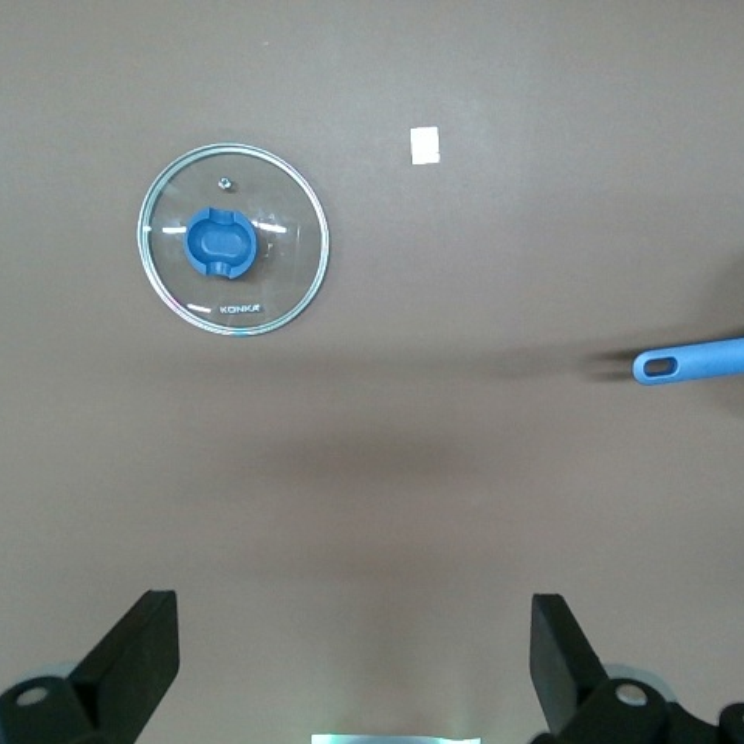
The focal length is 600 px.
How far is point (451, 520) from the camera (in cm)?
62.4
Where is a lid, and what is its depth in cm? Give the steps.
Position in the image: (233, 228)
Endpoints: (233, 144), (233, 334)
Apparent size = 334 - 144 = 190 px
Physical size: about 17.1 cm
Distance from the camera = focal length * physical size / apparent size = 600 * 17.1 / 190 = 54.0 cm
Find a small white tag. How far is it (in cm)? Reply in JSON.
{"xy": [423, 135], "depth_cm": 53.5}
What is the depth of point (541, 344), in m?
0.585
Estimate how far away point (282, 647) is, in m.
0.657
